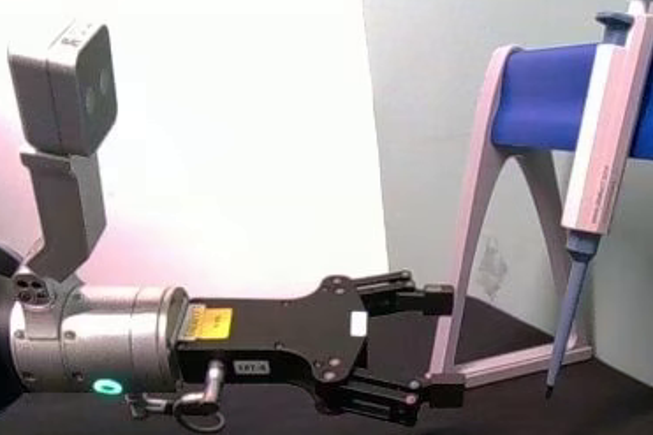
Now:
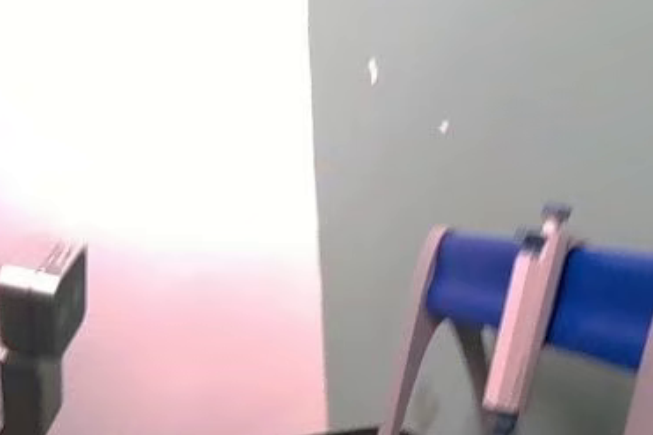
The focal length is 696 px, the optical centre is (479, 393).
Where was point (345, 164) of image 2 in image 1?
[398, 9]
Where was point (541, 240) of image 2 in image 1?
[625, 24]
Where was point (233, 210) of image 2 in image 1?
[282, 71]
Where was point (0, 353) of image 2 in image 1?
[28, 149]
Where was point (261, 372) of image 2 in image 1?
[323, 247]
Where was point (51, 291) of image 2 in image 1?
[71, 63]
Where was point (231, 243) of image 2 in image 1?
[283, 109]
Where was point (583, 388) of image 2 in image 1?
out of view
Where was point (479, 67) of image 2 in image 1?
out of view
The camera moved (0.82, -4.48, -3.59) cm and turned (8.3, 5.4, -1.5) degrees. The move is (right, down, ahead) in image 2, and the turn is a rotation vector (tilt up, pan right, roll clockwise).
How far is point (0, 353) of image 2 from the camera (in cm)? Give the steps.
In image 1: (28, 149)
Lens distortion: small
Corrected for the turn = (28, 149) rotated by (-8.3, -5.4, 1.5) degrees = (-44, 233)
Disparity in y = 233 - 353 = -120 px
Pixels from centre = 233 - 393 = -160 px
Depth = (focal length × move down - pixels from centre × move ahead) / disparity = (696 × (-4.48) - (-160) × (-3.59)) / (-120) = (-3118.08 - 574.4) / (-120) = -3692.48 / (-120) = 30.8 cm
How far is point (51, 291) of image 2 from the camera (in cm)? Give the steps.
In image 1: (71, 63)
Lens distortion: small
Corrected for the turn = (71, 63) rotated by (-8.3, -5.4, 1.5) degrees = (13, 153)
Disparity in y = 153 - 291 = -138 px
Pixels from centre = 153 - 393 = -240 px
Depth = (focal length × move down - pixels from centre × move ahead) / disparity = (696 × (-4.48) - (-240) × (-3.59)) / (-138) = (-3118.08 - 861.6) / (-138) = -3979.68 / (-138) = 28.8 cm
